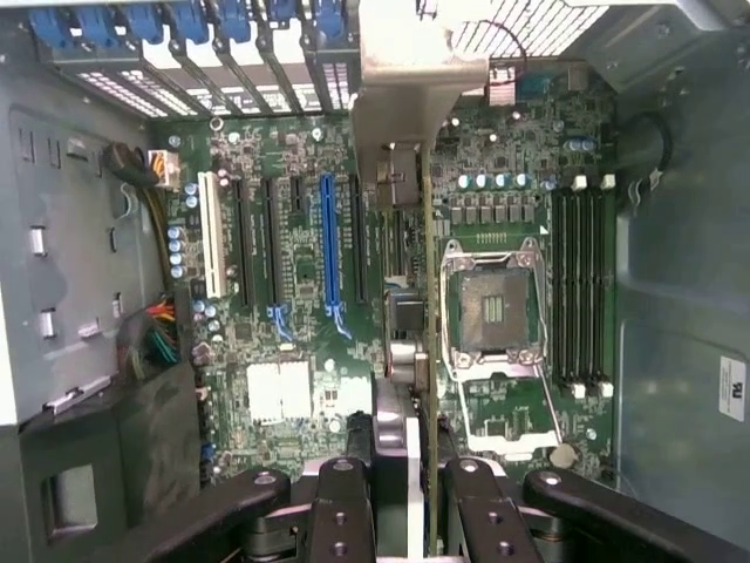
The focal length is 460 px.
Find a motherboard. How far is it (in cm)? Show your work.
Location: (290, 255)
Opposite edges: (174, 279), (612, 277)
Span in the image = √((612 - 174)² + (279 - 277)²) = 438 px
Real span ≈ 31.7 cm
Depth = focal length × real span / span in the image = 460 × 31.7 / 438 = 33.3 cm
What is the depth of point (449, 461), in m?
0.110
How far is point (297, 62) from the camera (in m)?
0.230
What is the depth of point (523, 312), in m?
0.336
